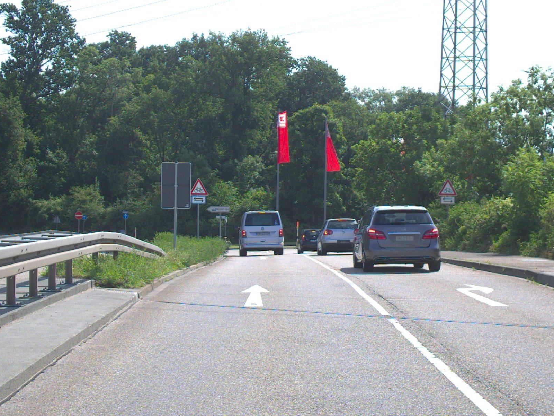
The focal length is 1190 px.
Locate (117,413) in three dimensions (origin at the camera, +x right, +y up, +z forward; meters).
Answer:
(-1.14, -1.45, 8.47)

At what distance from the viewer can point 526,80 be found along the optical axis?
188 ft

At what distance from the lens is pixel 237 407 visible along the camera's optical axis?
8.78m

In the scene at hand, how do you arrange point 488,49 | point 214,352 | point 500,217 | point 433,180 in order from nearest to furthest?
1. point 214,352
2. point 500,217
3. point 433,180
4. point 488,49

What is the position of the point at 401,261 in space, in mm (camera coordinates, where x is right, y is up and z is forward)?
(2721, -1167, 25946)

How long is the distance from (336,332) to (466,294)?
259 inches

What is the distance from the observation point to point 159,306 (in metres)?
17.3

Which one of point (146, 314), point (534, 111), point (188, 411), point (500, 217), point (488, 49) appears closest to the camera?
point (188, 411)

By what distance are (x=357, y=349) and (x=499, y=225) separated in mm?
30860

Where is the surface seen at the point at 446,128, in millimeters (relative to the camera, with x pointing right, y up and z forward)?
(9806, 4568, 68402)

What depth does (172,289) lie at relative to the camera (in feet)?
68.5

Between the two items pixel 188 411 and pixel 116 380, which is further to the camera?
pixel 116 380

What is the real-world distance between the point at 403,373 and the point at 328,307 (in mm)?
6608

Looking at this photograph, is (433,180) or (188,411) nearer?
(188,411)

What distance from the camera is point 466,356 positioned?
39.0ft

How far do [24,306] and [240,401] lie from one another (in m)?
5.74

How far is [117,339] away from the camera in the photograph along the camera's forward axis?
13.0m

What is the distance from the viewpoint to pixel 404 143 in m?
70.0

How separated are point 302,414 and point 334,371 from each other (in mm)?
2153

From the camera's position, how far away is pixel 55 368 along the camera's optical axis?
34.3 feet

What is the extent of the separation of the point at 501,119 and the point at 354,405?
164 feet

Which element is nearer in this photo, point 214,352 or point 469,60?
point 214,352

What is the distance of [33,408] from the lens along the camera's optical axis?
873 centimetres
